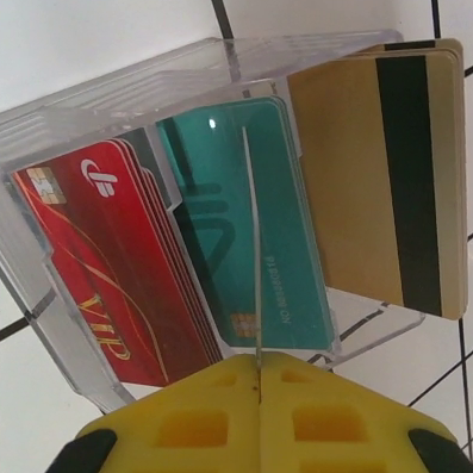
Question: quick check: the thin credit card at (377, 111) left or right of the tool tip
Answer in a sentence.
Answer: In the photo, the thin credit card at (377, 111) is found to the right of the gripper.

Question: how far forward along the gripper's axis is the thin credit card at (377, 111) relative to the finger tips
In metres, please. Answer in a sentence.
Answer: Measured along the approach axis, the fingertips are short of the thin credit card at (377, 111) by 0.055 metres.

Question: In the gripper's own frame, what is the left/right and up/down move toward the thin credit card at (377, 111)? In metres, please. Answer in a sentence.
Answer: In the end effector's frame, pointing the fingers straight at the thin credit card at (377, 111) calls for a shift of 0.032 metres to the right and 0.039 metres up.

